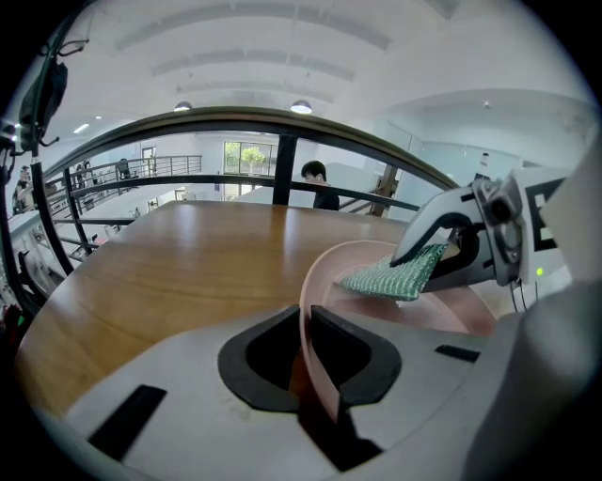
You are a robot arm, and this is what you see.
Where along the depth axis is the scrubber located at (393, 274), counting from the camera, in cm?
Depth: 12.1 centimetres.

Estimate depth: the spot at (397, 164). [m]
It's 0.510 metres away.

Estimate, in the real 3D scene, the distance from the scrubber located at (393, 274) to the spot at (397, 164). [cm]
Straight line: 61.3 centimetres.

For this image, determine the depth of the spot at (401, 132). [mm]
About 2625 millimetres.

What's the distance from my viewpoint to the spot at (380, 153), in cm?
46.7 centimetres.

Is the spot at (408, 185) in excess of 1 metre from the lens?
yes

